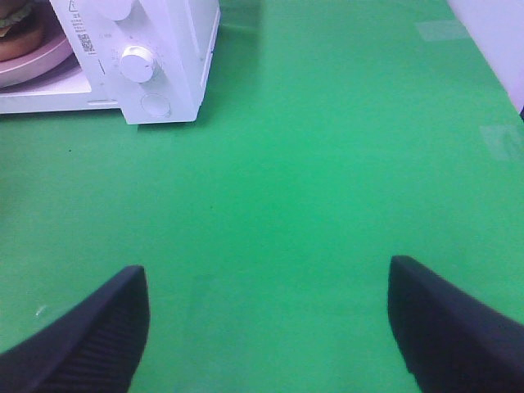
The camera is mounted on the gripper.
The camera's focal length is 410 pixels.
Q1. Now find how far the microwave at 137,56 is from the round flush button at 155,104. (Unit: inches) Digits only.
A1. 2.9

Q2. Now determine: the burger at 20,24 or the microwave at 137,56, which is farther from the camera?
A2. burger

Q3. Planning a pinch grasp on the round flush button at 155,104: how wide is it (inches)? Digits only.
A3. 1.3

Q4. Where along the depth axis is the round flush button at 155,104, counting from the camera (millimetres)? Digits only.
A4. 499

